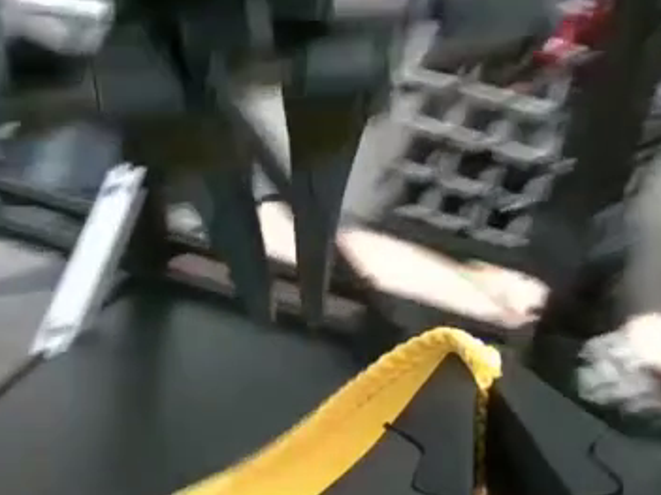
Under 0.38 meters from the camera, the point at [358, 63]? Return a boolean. True
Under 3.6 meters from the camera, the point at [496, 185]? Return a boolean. True
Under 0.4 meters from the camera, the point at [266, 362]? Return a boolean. False
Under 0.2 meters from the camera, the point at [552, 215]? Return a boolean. False
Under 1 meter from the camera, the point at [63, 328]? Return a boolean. True
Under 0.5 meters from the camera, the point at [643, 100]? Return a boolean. True
